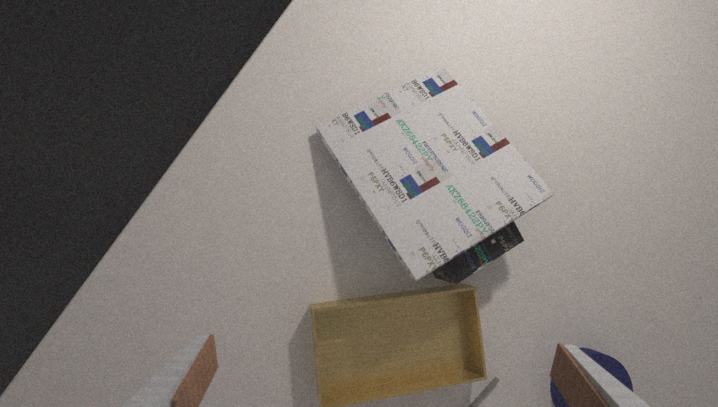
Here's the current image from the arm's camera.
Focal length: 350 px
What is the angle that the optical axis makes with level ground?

78 deg.

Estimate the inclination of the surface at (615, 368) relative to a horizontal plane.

0 deg.

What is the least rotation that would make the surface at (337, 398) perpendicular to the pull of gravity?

90 deg.

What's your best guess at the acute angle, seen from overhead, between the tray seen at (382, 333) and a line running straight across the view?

6 deg.

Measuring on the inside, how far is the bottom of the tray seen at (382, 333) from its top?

21 millimeters.

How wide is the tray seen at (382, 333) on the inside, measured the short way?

73 millimeters.

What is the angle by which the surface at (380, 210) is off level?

20 deg.

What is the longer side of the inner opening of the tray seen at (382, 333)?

137 millimeters.

